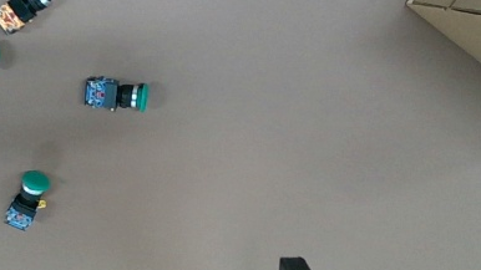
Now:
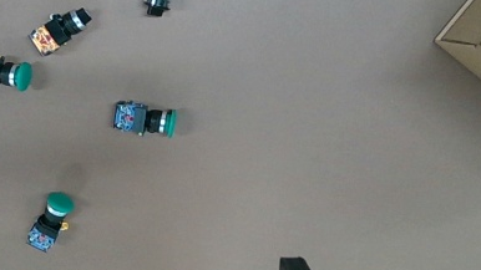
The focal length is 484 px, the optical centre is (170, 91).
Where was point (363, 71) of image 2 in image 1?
[335, 37]
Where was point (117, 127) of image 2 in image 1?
[89, 104]
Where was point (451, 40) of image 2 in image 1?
[423, 3]
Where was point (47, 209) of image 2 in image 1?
[23, 188]
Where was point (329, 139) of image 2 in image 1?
[303, 107]
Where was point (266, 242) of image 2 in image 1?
[243, 210]
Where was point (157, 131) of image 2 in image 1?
[129, 105]
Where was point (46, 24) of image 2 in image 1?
[9, 1]
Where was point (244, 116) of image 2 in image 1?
[217, 87]
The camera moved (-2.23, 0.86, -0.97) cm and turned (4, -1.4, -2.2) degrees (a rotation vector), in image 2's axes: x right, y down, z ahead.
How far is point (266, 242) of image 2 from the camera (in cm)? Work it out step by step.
In image 1: (243, 210)
Lens distortion: small
With the camera's turn undone = (243, 210) rotated by (-4, 1.4, 2.2) degrees = (251, 250)
Shift in x = 251 - 266 = -15 px
Pixels from centre = 251 - 170 = 81 px
Depth = (focal length × move right - pixels from centre × move ahead) / shift = (484 × (-2.23) - 81 × (-0.97)) / (-15) = (-1079.32 - (-78.57)) / (-15) = -1000.75 / (-15) = 66.7 cm
